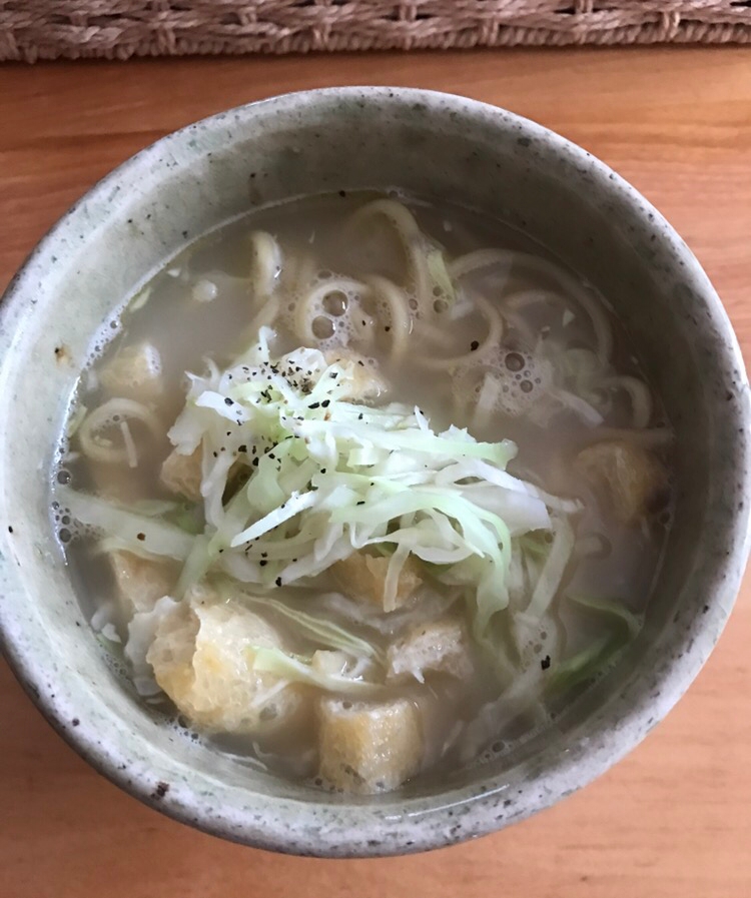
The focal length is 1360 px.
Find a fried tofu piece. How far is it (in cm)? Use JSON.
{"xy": [220, 668], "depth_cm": 26.9}
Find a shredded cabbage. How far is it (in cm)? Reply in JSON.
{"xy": [340, 486], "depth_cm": 27.9}
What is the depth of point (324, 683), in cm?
27.8
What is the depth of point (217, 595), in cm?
28.2
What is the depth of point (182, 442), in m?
0.287
